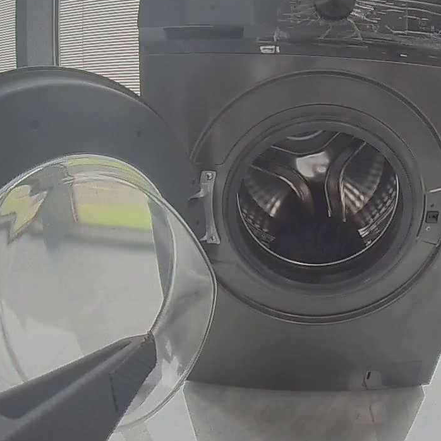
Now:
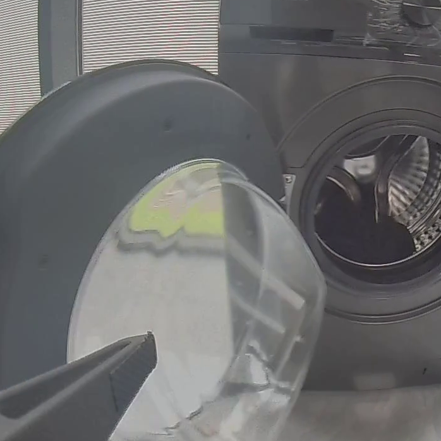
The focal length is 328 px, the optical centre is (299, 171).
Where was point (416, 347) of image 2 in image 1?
[358, 350]
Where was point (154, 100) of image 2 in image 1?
[20, 104]
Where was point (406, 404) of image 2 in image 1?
[351, 407]
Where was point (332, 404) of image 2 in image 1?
[273, 403]
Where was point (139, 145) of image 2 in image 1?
[7, 142]
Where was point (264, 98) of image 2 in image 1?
[182, 96]
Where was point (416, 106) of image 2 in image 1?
[335, 101]
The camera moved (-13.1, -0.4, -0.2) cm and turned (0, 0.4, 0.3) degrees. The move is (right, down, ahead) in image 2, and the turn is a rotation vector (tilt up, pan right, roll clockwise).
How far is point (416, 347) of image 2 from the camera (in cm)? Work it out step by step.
Same point in image 1: (358, 350)
Lens distortion: too large to triangulate
Estimated depth ≈ 63.3 cm
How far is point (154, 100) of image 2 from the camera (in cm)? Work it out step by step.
Same point in image 1: (20, 104)
Lens distortion: too large to triangulate
Estimated depth ≈ 22.1 cm
